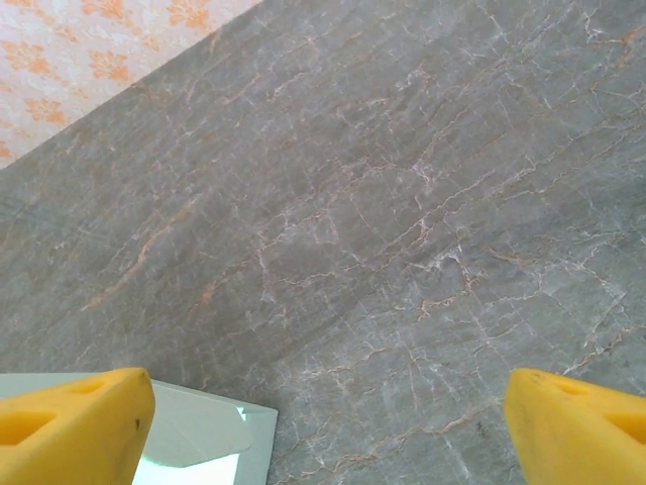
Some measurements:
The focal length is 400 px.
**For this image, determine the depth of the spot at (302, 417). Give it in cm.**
26.9

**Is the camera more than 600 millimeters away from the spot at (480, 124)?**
no

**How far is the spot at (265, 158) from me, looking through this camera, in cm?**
37.0

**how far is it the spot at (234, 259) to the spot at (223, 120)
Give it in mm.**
165

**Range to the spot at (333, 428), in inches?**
10.1

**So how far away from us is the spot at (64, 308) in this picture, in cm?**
44.8

